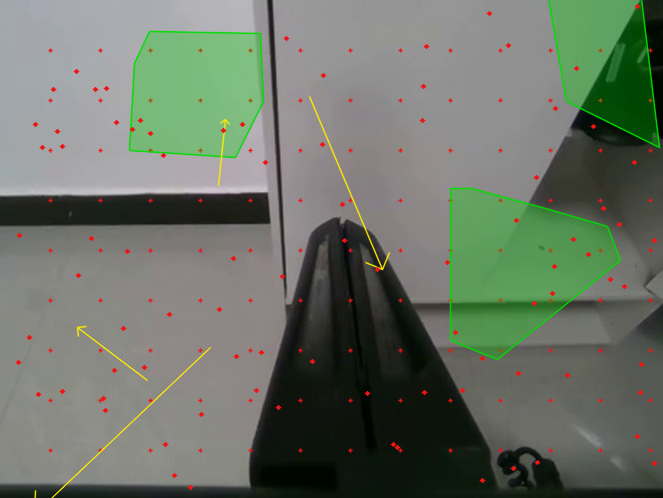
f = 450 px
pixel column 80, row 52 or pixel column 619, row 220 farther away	pixel column 619, row 220
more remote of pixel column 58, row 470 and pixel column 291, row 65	pixel column 58, row 470
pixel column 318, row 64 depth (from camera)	35 cm
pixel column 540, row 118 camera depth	40 cm
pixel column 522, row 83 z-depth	38 cm
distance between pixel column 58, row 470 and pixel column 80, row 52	58 cm
